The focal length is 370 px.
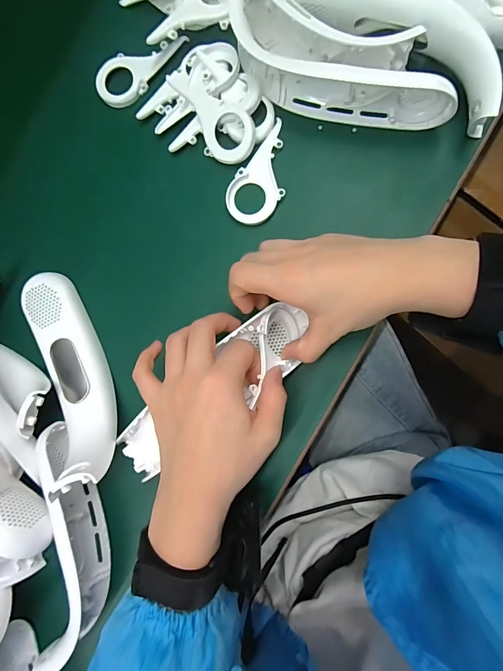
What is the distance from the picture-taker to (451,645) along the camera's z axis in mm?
189

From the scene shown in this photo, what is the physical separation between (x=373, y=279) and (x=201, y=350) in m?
0.125

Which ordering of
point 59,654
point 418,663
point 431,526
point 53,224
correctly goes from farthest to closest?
point 53,224 → point 59,654 → point 431,526 → point 418,663

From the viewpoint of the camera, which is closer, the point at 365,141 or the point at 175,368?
the point at 175,368

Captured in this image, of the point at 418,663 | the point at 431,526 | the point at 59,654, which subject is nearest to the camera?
the point at 418,663

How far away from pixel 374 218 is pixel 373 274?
0.100 m

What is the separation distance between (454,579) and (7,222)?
1.516 ft

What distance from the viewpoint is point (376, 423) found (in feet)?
1.533

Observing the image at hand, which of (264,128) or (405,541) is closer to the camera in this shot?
(405,541)

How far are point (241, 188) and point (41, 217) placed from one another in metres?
0.201

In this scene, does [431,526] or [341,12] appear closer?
[431,526]

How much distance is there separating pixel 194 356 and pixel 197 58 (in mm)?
270

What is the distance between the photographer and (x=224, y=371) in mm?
247

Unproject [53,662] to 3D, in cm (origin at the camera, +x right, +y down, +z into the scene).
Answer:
(-15.6, 25.7, 29.4)

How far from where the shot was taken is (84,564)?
325 mm

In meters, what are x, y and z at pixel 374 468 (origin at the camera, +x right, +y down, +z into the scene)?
(0.139, 0.150, 0.422)

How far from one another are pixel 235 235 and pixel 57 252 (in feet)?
0.581

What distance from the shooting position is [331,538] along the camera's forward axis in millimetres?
377

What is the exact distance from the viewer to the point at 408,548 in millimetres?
254

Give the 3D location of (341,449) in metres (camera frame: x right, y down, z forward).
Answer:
(0.118, 0.149, 0.489)

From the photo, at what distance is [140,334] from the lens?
345 mm

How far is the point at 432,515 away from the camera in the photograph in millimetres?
256

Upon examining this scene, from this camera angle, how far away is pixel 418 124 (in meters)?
0.308
